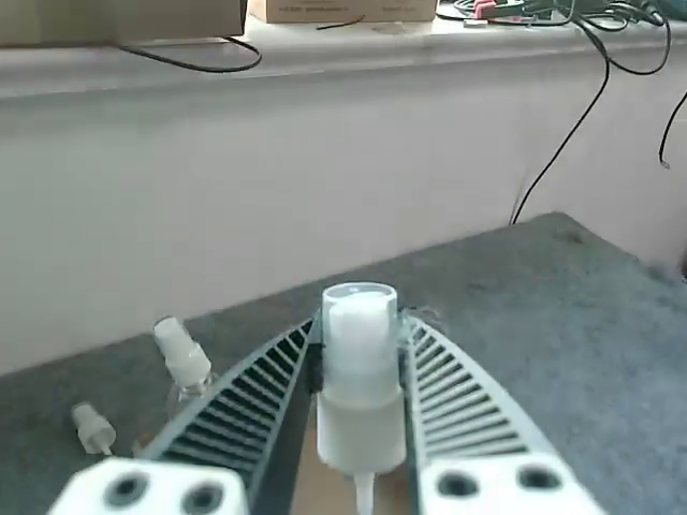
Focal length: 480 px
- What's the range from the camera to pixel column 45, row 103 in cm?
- 36.3 centimeters.
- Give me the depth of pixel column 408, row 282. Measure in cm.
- 62.2 centimeters.
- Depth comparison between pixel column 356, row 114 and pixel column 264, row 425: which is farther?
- Pixel column 356, row 114.
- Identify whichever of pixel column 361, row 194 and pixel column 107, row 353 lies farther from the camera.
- Pixel column 361, row 194.
